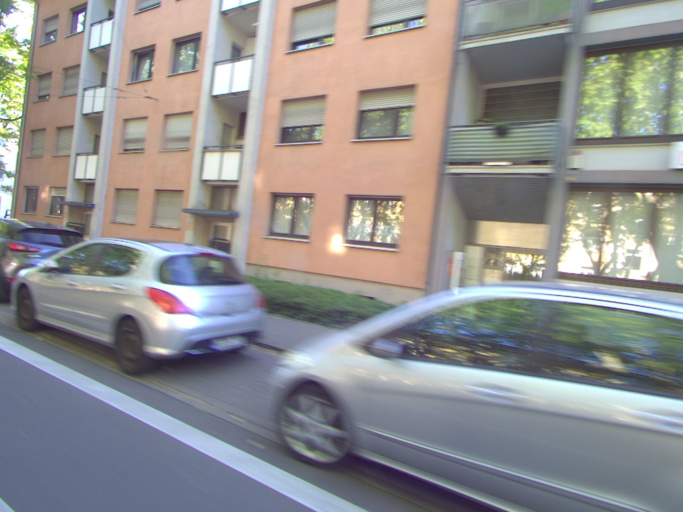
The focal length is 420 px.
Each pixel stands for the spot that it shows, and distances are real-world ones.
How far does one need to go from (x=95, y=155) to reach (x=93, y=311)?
1651 centimetres

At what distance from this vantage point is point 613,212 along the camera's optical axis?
890 cm

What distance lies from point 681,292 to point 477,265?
4420mm

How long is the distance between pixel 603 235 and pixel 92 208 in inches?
750

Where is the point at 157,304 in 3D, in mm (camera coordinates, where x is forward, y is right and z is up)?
(4715, -2053, -526)

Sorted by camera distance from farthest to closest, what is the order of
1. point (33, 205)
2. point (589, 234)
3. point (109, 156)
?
point (33, 205)
point (109, 156)
point (589, 234)

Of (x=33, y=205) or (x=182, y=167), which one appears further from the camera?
(x=33, y=205)

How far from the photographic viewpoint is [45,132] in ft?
71.9

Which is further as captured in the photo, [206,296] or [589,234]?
[589,234]

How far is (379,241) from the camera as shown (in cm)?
1169

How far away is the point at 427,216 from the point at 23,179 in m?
23.1

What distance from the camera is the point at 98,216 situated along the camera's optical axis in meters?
18.4

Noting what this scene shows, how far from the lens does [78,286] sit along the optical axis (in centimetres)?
545

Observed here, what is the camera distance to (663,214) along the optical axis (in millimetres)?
8486

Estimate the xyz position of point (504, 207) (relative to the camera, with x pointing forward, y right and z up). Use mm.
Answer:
(10308, 3998, 1153)

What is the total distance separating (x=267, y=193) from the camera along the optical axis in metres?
13.6

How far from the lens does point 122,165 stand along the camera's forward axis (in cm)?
1805

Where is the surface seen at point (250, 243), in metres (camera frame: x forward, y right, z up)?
(13.84, -2.97, 0.39)

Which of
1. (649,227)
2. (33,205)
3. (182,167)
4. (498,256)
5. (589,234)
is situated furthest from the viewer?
(33,205)

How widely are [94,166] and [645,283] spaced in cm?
2042

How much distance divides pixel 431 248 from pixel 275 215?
18.7 feet

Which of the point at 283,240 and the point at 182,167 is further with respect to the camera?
the point at 182,167

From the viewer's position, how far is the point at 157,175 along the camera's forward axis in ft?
54.8
